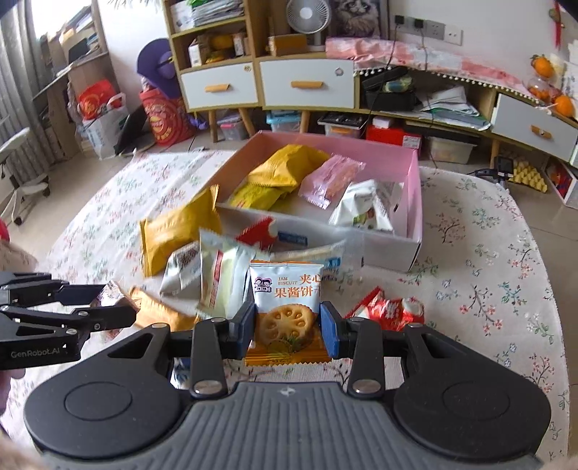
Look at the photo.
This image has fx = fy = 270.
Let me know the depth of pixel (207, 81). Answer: 968 mm.
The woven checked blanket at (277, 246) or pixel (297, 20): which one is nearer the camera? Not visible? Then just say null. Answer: null
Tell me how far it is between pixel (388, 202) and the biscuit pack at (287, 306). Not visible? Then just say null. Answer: 183 mm.
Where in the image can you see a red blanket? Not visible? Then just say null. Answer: null
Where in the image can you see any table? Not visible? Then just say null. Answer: (487, 289)
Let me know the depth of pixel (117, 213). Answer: 388 mm.
